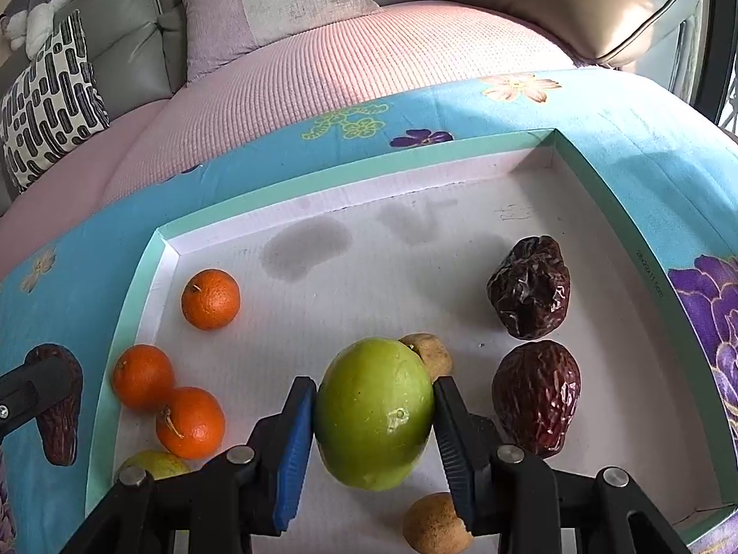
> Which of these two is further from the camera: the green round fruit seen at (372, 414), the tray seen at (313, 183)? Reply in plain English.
The tray is farther.
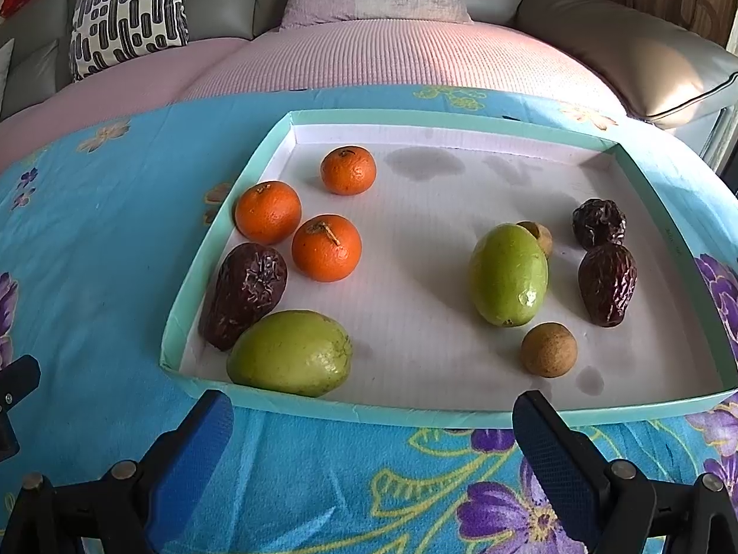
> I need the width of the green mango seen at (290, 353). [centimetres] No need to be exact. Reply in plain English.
That'd be about 3 centimetres.
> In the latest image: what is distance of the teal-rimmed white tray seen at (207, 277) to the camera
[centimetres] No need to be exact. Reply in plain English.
Roughly 18 centimetres.
